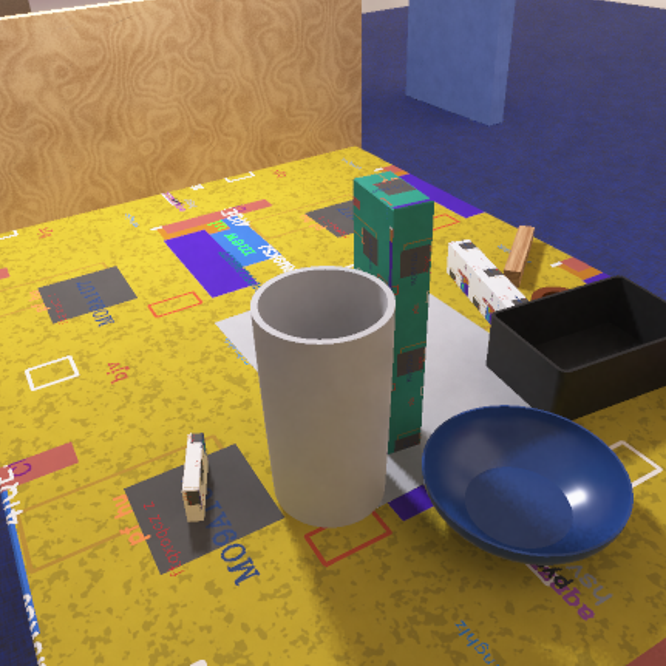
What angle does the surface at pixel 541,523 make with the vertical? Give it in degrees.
90 deg
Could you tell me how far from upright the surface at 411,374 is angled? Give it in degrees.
0 deg
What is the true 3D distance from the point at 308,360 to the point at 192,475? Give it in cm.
15 centimeters
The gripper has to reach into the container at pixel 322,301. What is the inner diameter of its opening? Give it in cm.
8 centimeters
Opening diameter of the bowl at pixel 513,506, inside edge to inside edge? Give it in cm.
13 centimeters
